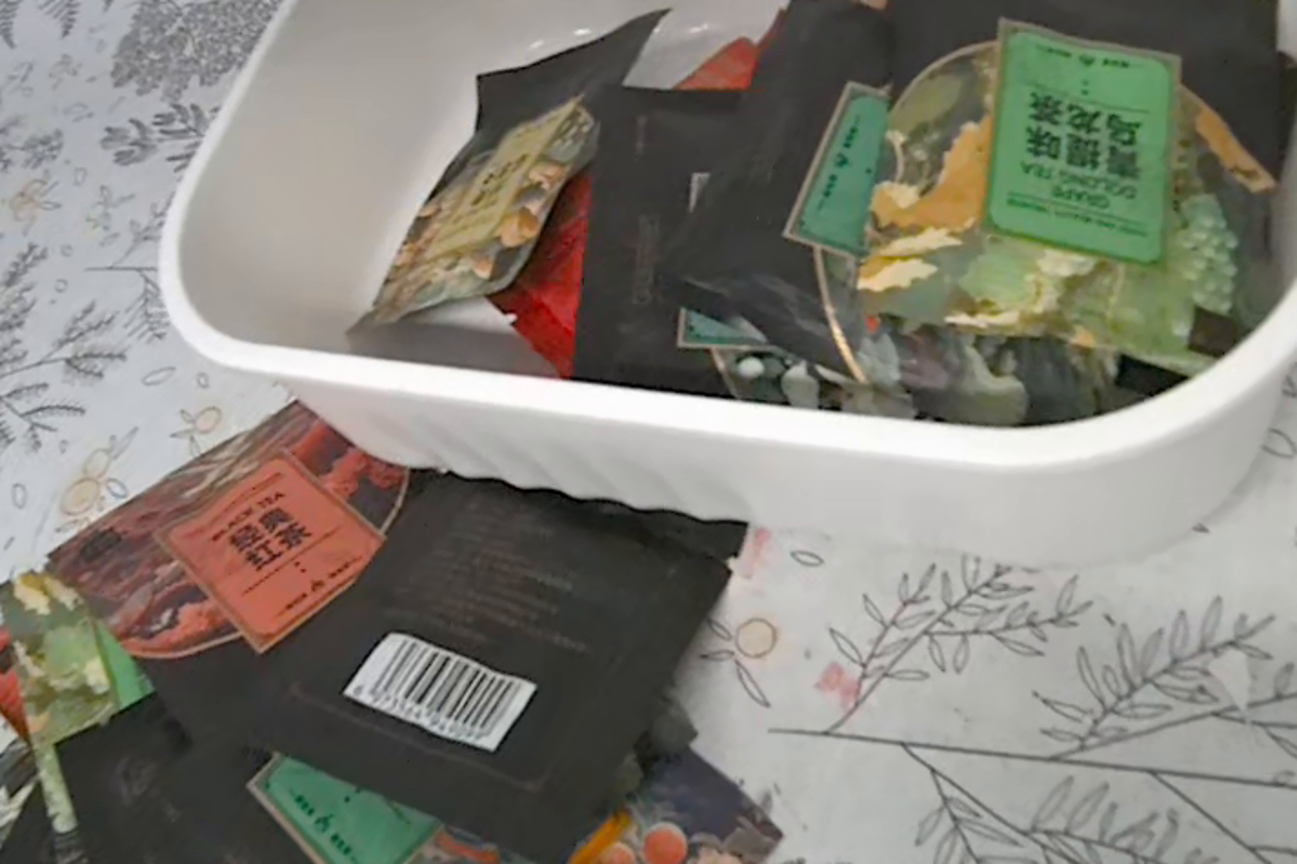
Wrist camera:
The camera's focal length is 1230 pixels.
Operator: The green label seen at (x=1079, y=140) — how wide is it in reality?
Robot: ~36 mm
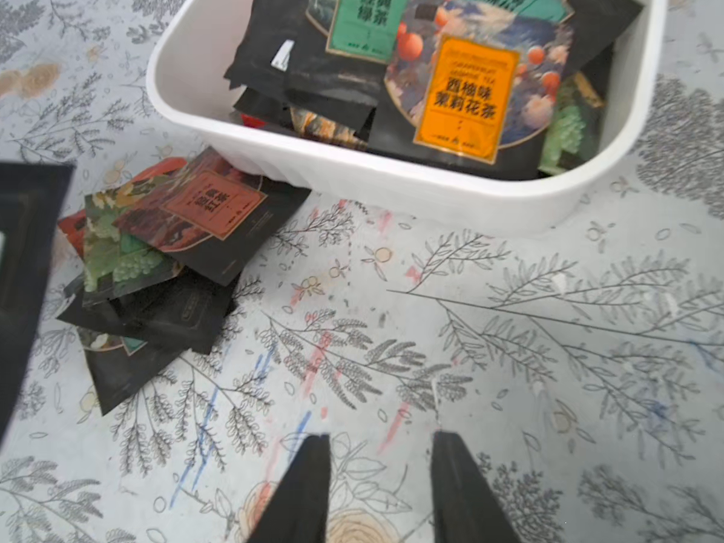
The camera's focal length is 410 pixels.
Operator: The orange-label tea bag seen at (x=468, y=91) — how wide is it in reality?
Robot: ~36 mm
